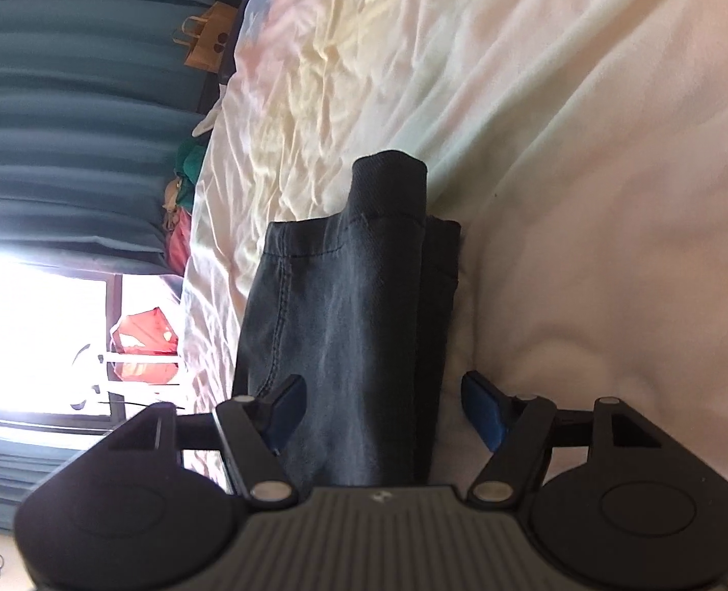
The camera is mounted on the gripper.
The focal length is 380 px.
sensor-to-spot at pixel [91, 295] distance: 158.9 centimetres
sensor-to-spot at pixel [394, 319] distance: 12.5 centimetres
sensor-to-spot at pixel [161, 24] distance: 126.9 centimetres
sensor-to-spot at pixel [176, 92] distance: 140.7 centimetres
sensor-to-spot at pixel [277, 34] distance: 46.8 centimetres
